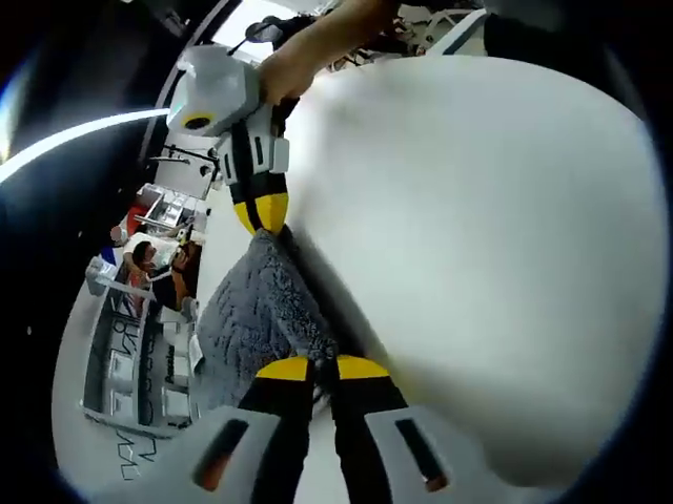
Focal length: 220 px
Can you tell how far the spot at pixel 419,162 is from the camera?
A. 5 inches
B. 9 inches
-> A
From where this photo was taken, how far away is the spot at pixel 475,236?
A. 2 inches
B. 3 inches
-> B
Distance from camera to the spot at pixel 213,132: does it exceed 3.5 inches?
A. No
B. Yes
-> B
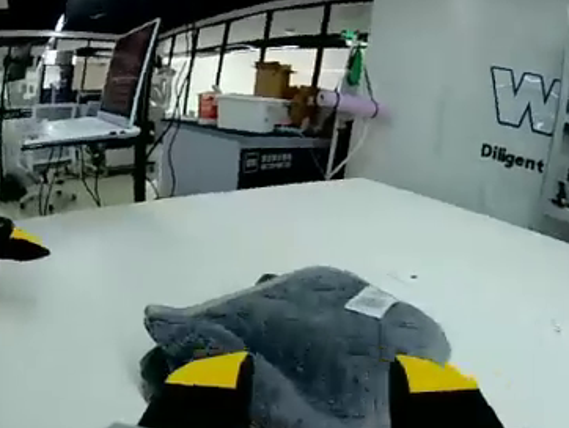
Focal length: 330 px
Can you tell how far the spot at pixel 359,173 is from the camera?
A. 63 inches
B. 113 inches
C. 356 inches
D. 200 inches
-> B
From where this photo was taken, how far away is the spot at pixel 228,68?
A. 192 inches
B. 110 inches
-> A
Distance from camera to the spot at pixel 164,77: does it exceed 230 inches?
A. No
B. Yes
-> A
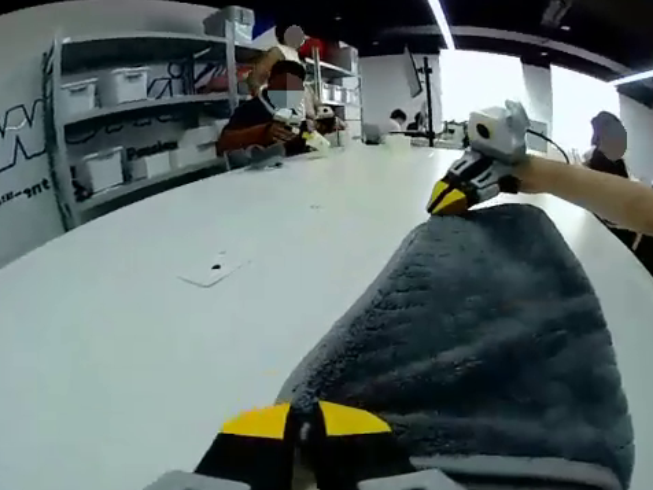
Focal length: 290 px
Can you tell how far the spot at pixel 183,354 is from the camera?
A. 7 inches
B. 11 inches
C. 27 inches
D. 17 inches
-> A
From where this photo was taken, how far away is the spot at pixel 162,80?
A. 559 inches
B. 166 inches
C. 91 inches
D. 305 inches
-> C
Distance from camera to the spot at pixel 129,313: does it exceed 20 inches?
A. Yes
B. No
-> B
